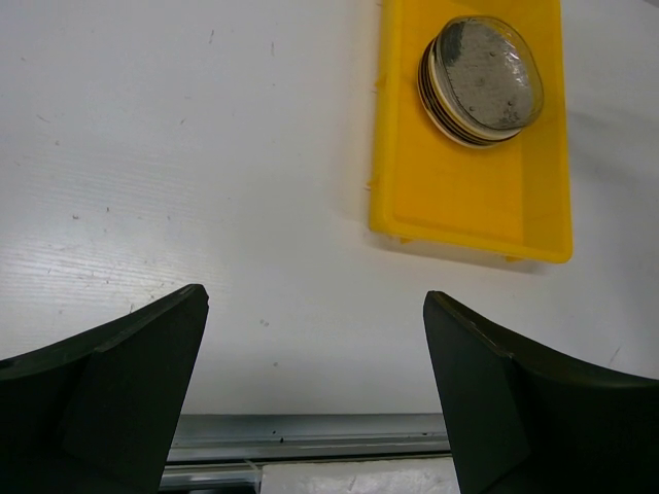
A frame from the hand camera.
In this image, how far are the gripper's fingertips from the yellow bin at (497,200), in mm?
The gap is 431 millimetres.

